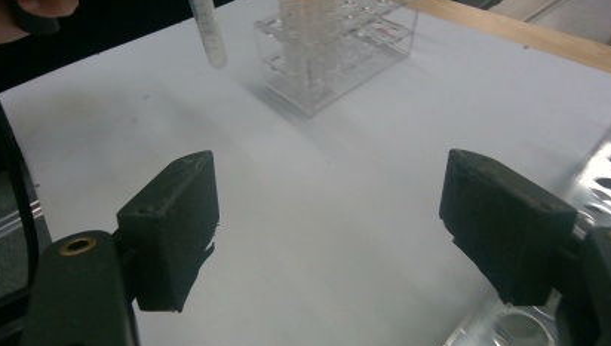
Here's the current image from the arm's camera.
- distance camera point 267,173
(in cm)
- Point 267,173 sits about 28.0 cm away.
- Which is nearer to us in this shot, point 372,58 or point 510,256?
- Should be point 510,256.
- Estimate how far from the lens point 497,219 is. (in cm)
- 8.0 cm.
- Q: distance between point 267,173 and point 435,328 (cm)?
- Around 16.9 cm, point to point.
